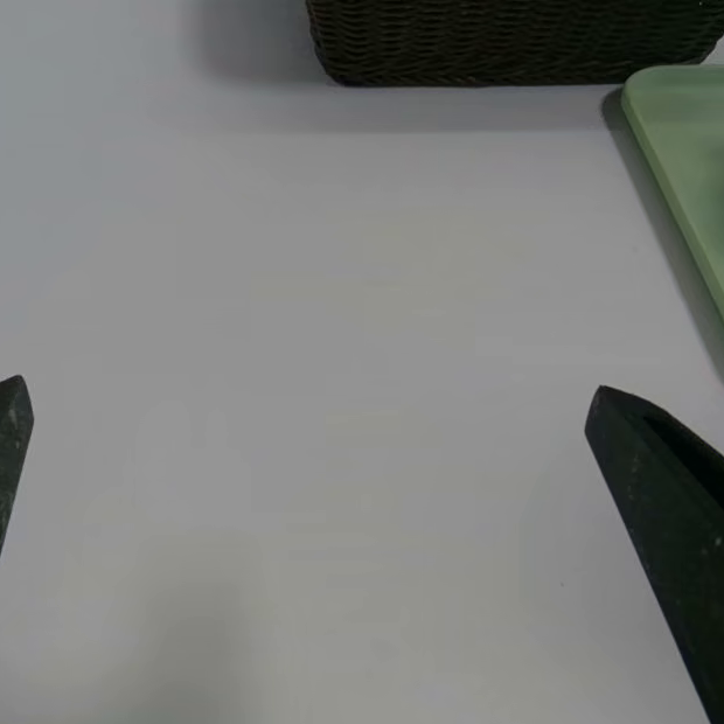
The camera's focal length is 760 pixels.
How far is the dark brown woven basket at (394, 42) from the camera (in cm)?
44.5
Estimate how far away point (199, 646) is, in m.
0.263
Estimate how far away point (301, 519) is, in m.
0.291
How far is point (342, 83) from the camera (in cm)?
47.2
